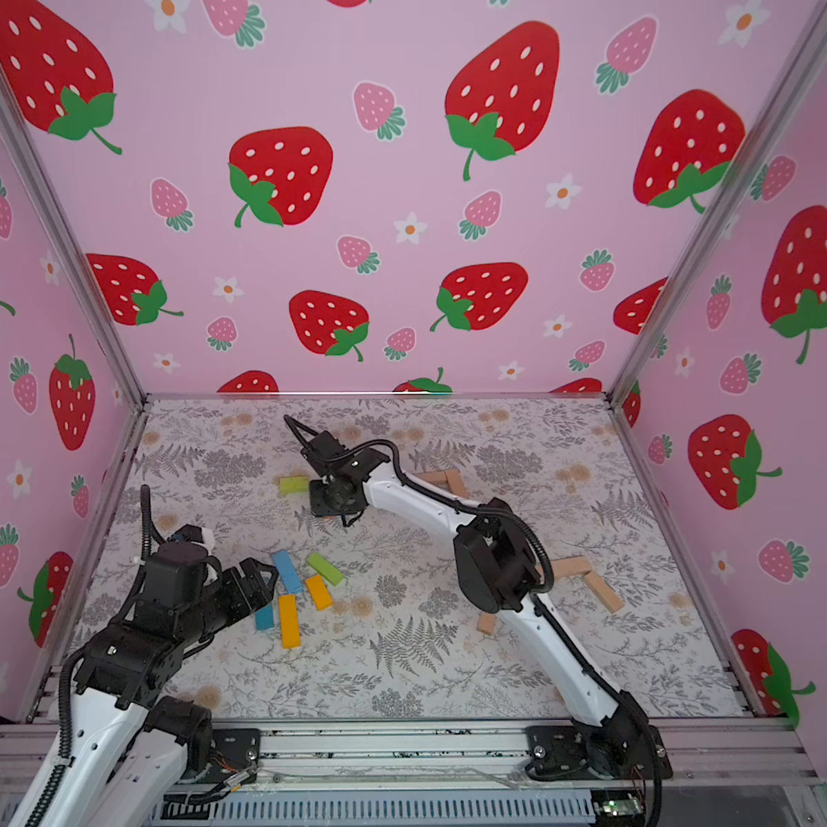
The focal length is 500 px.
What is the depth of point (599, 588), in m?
0.916
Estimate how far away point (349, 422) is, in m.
1.190
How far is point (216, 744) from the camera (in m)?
0.756
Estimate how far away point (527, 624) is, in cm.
64.3
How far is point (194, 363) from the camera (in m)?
1.197
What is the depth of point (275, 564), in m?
0.948
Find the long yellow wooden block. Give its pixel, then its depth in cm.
(288, 605), 89.8 cm
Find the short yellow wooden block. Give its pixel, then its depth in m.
(323, 599), 0.904 m
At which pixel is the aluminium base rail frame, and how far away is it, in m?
(358, 771), 0.739 m
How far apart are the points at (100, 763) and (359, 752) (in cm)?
43.1
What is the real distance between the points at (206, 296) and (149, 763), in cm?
83.4
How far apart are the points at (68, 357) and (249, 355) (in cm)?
37.0
